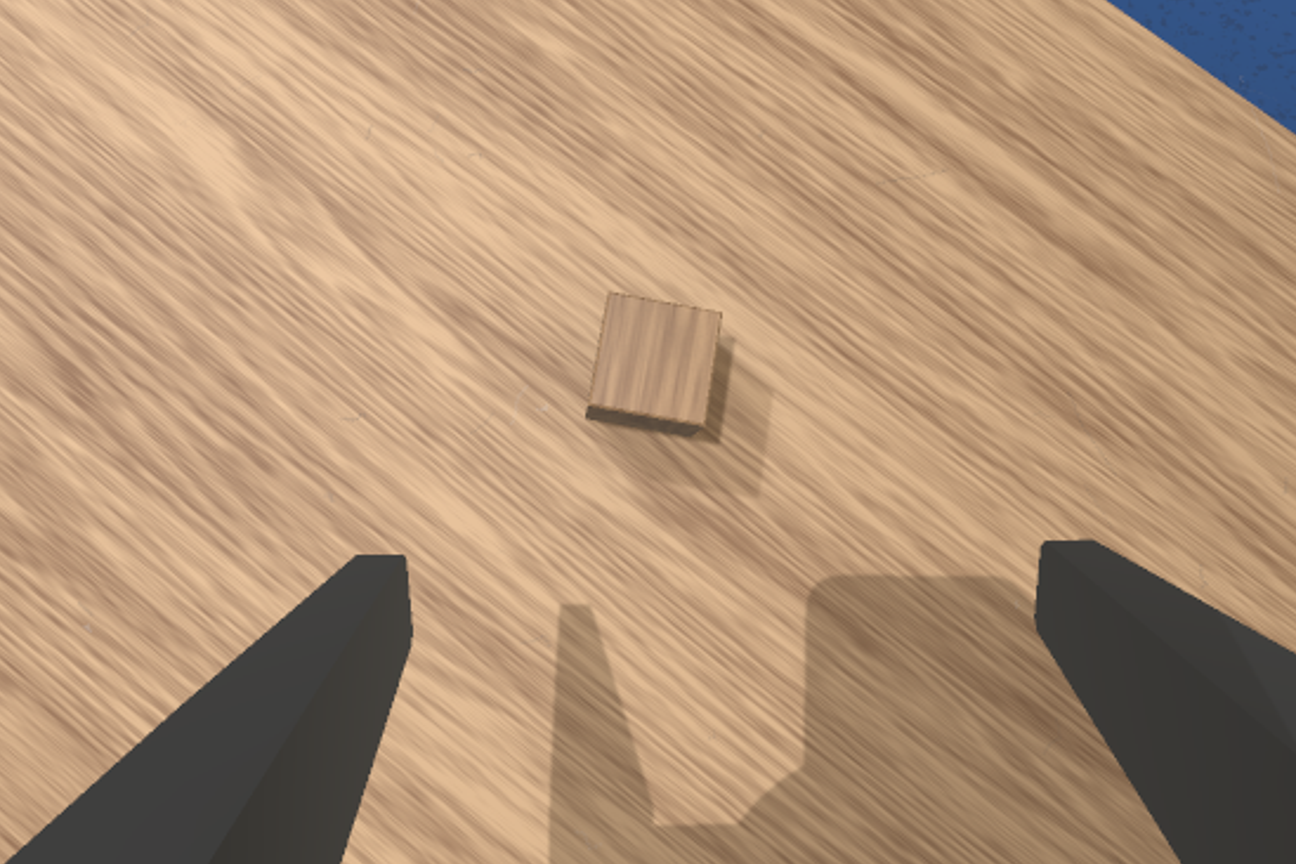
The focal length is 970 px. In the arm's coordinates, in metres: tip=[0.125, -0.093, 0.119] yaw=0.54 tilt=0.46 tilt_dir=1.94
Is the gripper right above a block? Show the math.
Block: at (655, 364)
Going straight down, the gripper lands at: (645, 560)
Offset right in the image ≈ 0.002 m
Offset up in the image ≈ 0.043 m
Image right, in the arm's axes = (cos(yaw), sin(yaw)) = (cos(0.54), sin(0.54)) = (0.858, 0.514)
Image up, in the arm's axes = (-sin(yaw), cos(yaw)) = (-0.514, 0.858)
Move = offset right × image right + offset up × image up = 0.002 × (0.858, 0.514) + 0.043 × (-0.514, 0.858) = (-0.020, 0.038) m
Goal = tip + move = (0.125, -0.093) + (-0.020, 0.038) = (0.105, -0.055) m
Length of the move = √((-0.020)² + 0.038²) = 0.043 m
Lined up (within 0.02 m)? 0.043 ≥ 0.02, so no
